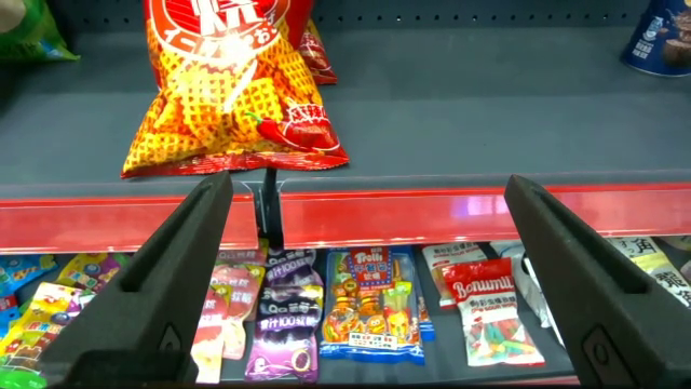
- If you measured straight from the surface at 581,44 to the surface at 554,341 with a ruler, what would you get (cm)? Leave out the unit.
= 39.1
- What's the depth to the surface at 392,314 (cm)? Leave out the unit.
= 49.9
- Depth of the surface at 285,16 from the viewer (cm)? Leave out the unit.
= 22.2
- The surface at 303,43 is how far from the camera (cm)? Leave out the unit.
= 28.9
